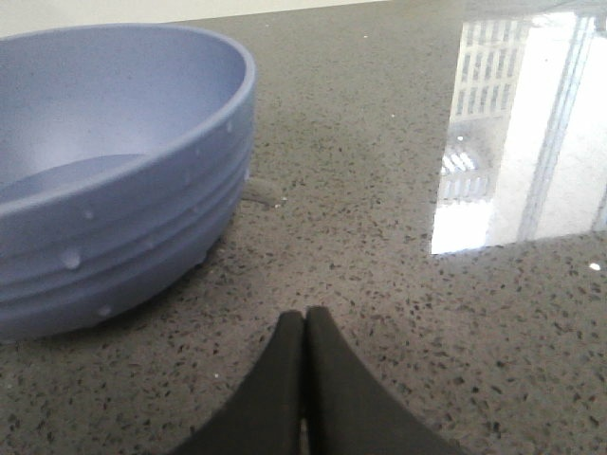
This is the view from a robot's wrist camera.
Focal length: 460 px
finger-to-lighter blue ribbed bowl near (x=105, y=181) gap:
0.063 meters
